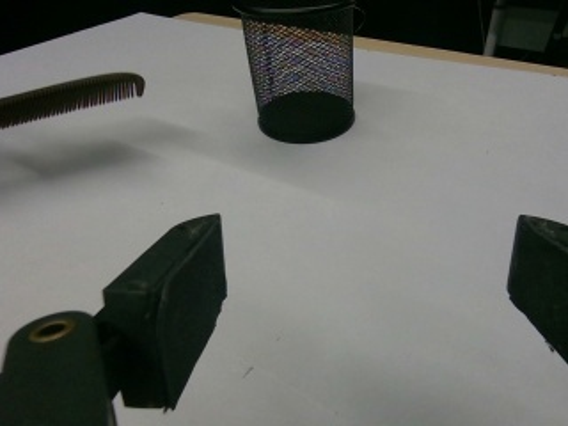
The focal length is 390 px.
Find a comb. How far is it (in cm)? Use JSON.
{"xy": [55, 102], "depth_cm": 26.1}
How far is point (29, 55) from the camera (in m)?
0.467
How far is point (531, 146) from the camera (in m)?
0.290
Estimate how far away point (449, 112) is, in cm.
33.3
